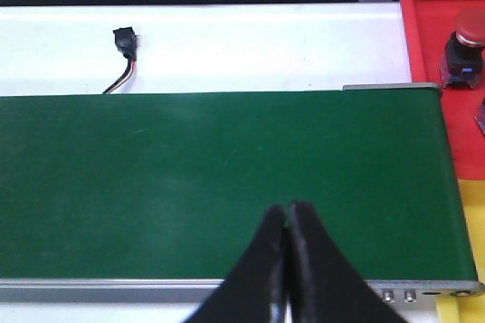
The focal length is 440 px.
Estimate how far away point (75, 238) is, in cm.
30.6
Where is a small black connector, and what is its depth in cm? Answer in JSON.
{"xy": [125, 39], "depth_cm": 47.8}
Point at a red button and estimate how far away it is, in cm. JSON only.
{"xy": [477, 23], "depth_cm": 37.8}
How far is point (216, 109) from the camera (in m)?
0.356
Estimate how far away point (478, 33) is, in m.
0.375
